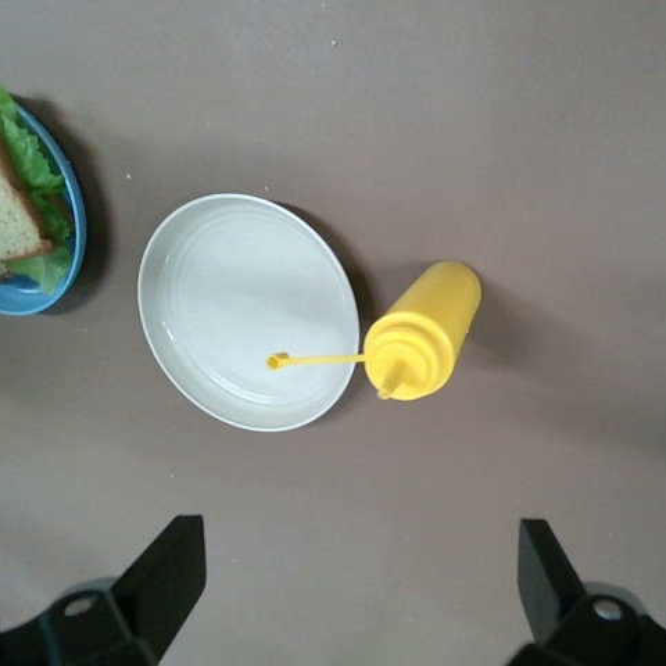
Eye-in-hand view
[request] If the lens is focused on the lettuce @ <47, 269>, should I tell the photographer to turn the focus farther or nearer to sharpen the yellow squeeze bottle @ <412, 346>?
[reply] nearer
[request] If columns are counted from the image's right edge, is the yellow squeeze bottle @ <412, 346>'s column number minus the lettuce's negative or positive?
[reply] negative
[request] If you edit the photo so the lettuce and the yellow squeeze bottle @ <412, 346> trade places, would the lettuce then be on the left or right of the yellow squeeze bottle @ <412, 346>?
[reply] right
